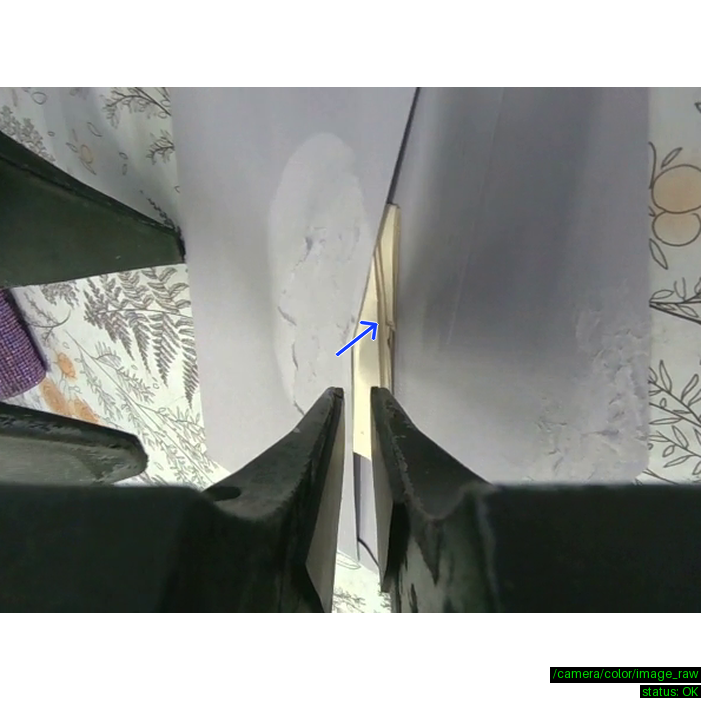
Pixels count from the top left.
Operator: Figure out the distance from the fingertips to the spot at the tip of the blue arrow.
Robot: 2.4 centimeters
